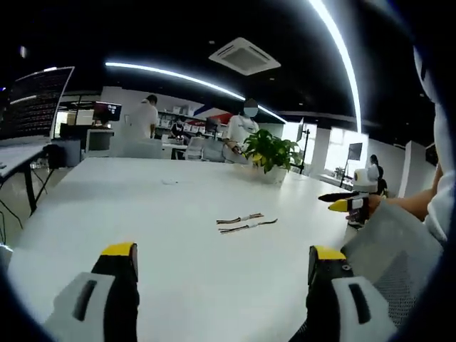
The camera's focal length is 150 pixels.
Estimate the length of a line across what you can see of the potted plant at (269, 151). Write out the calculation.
Real size: about 32.4 cm
Edge pixels: (251, 134), (288, 170)
Apparent size = sqrt((288 - 251)^2 + (170 - 134)^2) = 52 px
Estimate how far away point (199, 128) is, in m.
5.686
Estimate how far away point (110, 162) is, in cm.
71.8
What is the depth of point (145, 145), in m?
1.058
